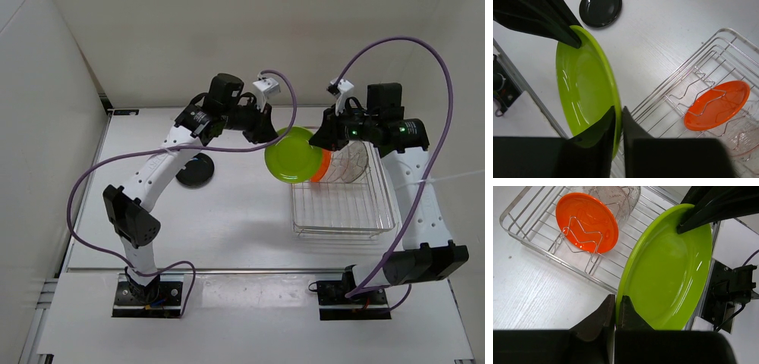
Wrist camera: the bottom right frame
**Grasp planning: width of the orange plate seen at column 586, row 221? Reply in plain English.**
Edge to edge, the orange plate seen at column 586, row 221 spans 150 mm.

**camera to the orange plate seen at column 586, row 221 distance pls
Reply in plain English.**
From where the picture was taken, the orange plate seen at column 586, row 221 is about 405 mm away.

